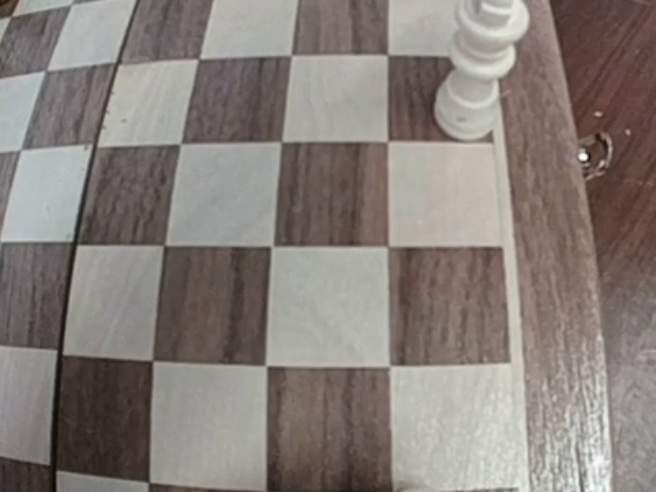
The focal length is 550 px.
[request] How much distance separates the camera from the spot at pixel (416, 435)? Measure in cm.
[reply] about 12.5 centimeters
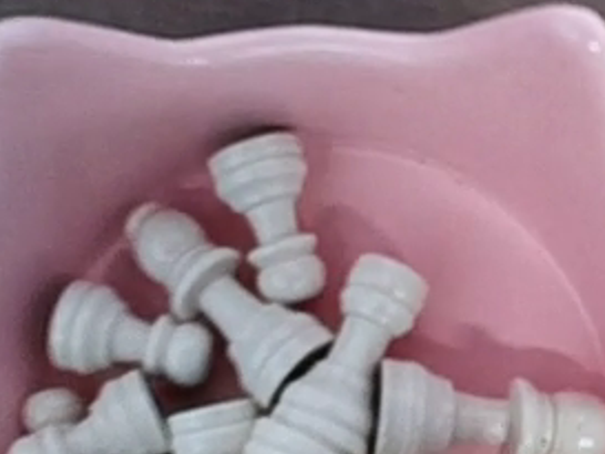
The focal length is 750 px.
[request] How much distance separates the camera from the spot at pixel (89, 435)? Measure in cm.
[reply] about 11.8 centimeters
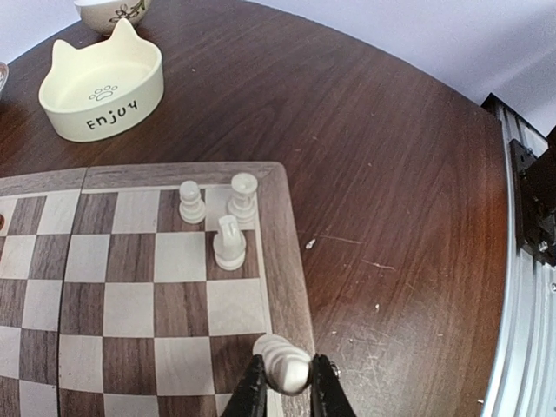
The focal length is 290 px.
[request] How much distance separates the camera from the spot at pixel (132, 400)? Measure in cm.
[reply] about 11.3 centimeters
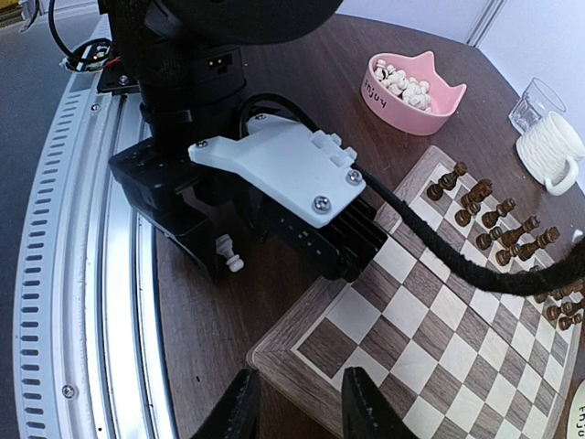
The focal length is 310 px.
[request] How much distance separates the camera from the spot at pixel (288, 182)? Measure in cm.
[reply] about 12.3 centimeters
